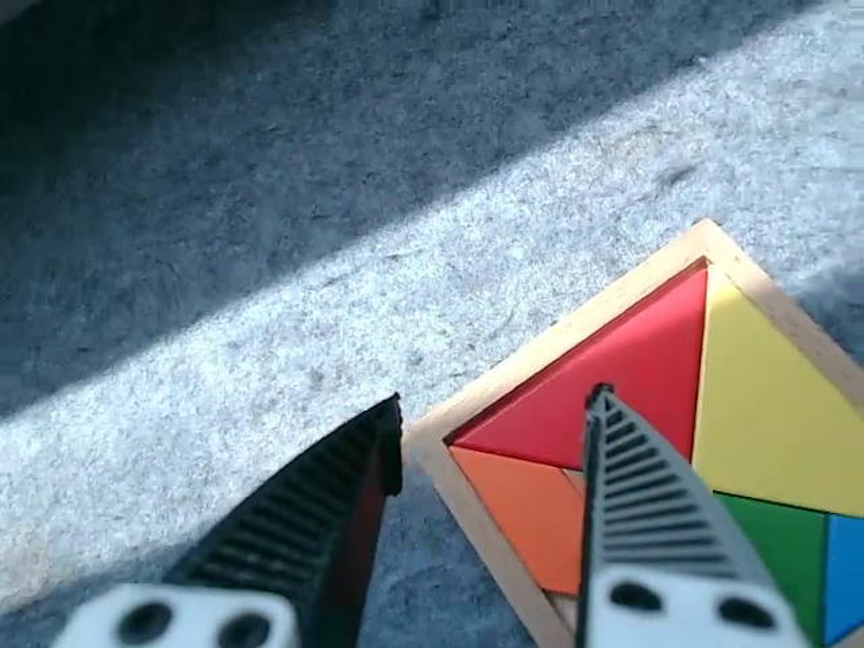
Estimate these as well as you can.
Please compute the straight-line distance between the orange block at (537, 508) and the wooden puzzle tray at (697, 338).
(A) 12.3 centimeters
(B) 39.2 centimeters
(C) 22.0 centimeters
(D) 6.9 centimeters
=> D
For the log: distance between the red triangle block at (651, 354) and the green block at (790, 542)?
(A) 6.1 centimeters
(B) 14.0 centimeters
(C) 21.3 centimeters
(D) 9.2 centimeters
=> A
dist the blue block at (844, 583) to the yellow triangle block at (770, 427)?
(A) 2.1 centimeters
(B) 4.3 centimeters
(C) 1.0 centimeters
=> B
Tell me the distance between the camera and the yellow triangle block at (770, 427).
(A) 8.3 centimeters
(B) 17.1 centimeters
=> B
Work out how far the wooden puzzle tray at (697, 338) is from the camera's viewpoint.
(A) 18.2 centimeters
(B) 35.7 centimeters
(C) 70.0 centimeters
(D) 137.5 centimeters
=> A
